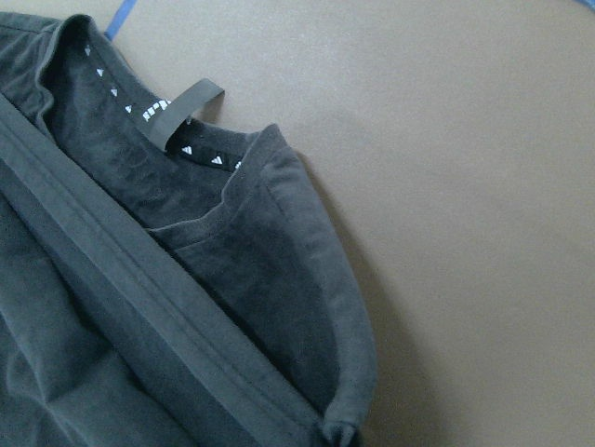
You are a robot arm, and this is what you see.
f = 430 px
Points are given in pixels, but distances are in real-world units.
Please compute the straight-line distance between pixel x=231, y=192 and pixel x=79, y=33.
=> 17.7 cm.
Estimate the distance that separates pixel x=367, y=332 and pixel x=428, y=110.
=> 11.3 cm.
Which one's further back, pixel x=367, y=332 or pixel x=223, y=236?
=> Pixel x=223, y=236.
